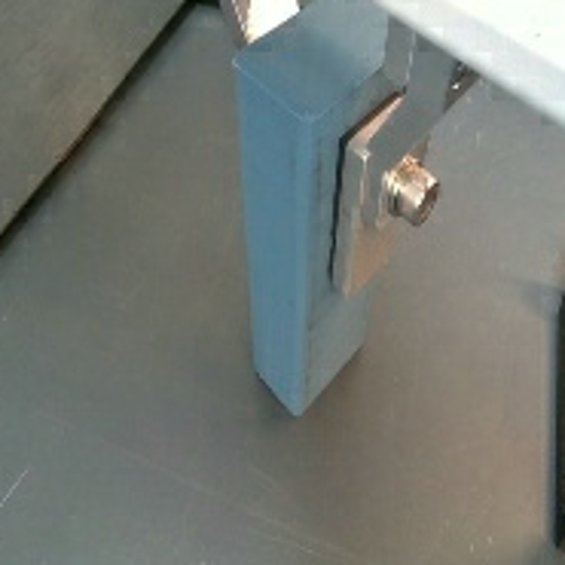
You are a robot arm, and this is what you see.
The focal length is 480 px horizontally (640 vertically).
Less than 10 cm between the lens and the dark counter at (120, 542)? Answer yes or no.
Answer: no
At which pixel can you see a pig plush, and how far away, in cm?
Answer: There isn't a pig plush in this view.
